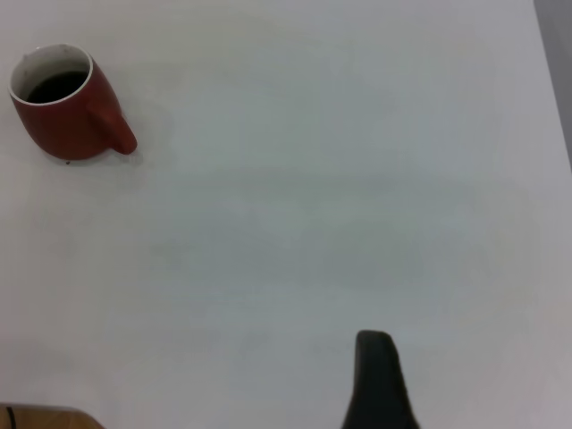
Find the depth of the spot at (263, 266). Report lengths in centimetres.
51.8

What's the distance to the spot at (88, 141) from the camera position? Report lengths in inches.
22.0

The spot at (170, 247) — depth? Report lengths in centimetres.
52.8

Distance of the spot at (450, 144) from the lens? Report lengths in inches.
23.1

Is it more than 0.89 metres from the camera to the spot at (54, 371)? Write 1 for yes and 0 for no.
0

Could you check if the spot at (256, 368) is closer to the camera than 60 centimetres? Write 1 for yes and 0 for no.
1

